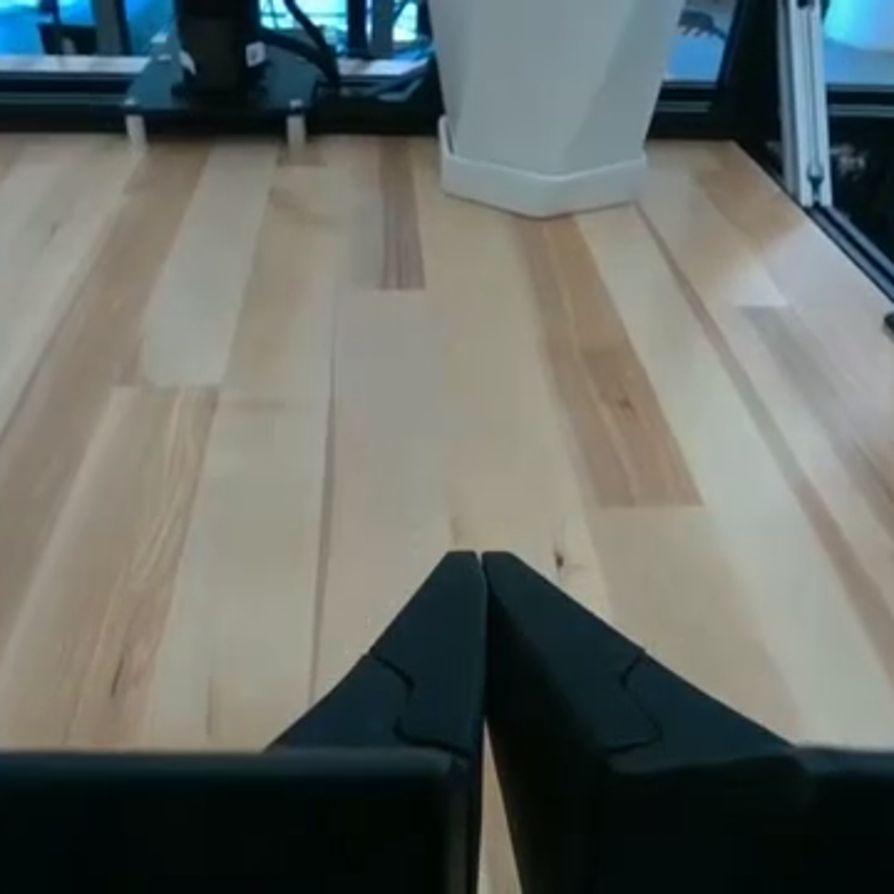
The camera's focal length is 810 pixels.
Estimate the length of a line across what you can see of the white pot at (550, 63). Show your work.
True size ≈ 11.7 cm
Edges: (448, 108), (651, 108)
Size in pixels = 651 - 448 = 203 px
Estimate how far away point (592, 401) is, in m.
0.339
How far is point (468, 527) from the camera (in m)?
0.282
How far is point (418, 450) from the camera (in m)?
0.312
